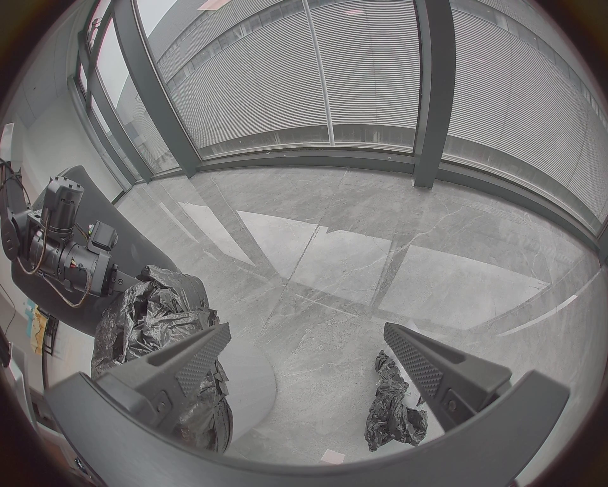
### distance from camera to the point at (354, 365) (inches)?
Approx. 9.6 inches.

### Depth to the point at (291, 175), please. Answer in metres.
Approx. 0.693 metres.

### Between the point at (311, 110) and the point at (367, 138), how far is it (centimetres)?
Approx. 26.4 centimetres.

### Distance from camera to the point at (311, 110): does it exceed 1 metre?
No.

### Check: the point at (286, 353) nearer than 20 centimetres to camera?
No.

